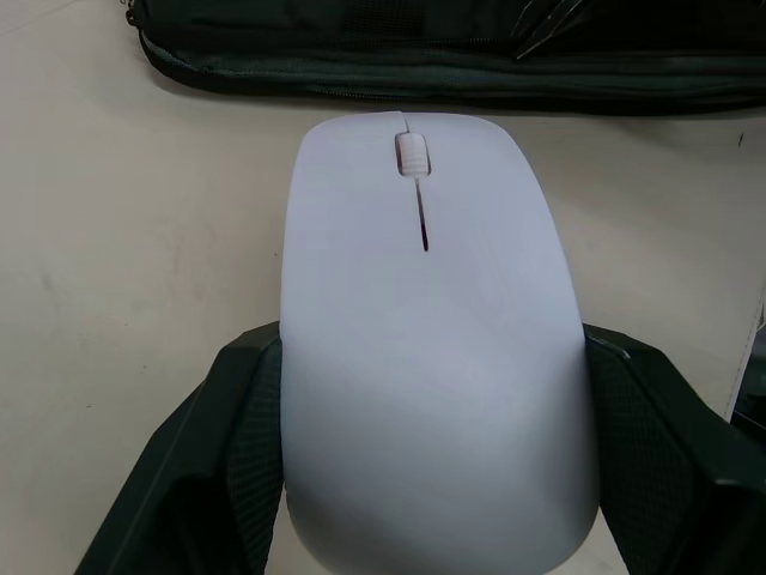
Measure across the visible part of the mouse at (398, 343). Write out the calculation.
True span: about 5.3 cm
Endpoints: (283, 343), (584, 343)
Apparent span = 584 - 283 = 301 px
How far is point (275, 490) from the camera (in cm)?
7.3
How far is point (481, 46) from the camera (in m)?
0.22
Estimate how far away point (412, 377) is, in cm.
7.5
